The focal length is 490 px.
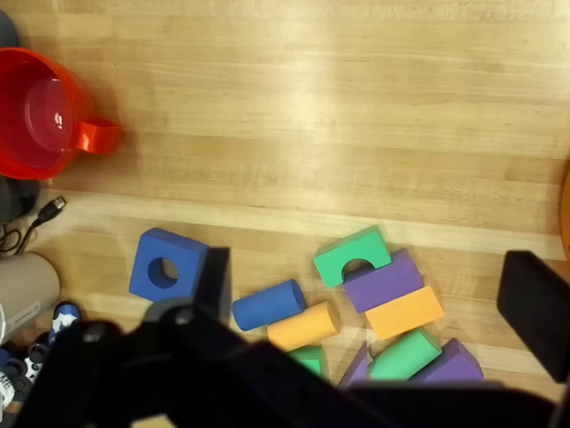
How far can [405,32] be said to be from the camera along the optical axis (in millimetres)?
506

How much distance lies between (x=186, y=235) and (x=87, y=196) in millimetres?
136

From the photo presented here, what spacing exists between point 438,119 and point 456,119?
17mm

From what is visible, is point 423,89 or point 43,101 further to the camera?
point 43,101

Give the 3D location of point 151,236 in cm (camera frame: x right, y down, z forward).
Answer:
(-15.5, 2.7, 57.0)

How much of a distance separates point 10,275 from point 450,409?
0.602 metres

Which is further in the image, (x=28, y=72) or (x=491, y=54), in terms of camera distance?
(x=28, y=72)

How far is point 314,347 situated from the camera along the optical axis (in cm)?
57.4

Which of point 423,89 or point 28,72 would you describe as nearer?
point 423,89

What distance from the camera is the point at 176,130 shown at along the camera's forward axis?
574 millimetres

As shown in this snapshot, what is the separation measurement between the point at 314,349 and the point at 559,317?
461 millimetres

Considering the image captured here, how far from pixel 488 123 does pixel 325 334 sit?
11.11 inches

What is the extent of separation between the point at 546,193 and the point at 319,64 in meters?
0.272

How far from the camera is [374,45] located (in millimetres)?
515

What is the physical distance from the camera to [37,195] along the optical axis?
2.049 feet

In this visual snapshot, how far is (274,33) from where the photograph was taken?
0.531 metres

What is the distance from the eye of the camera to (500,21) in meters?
0.488

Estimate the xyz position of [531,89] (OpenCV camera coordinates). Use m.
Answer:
(0.245, -0.125, 0.495)

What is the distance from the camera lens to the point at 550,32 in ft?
1.581

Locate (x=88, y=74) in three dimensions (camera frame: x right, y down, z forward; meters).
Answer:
(-0.232, -0.165, 0.579)

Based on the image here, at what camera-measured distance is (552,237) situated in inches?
20.45
